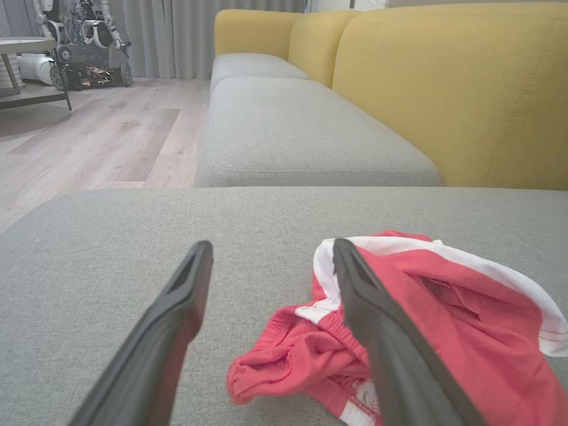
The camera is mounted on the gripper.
In terms of distance to the camera, which is greater: pixel column 252, row 39 or pixel column 109, row 350?
Pixel column 252, row 39.

What's the range from the camera to pixel column 438, row 162?
791 millimeters.

depth check: pixel column 508, row 293 beyond pixel column 132, row 215? True or false?
False.

Please determine whether pixel column 463, row 359 is closer to the camera than pixel column 242, row 21. True or false?
True.

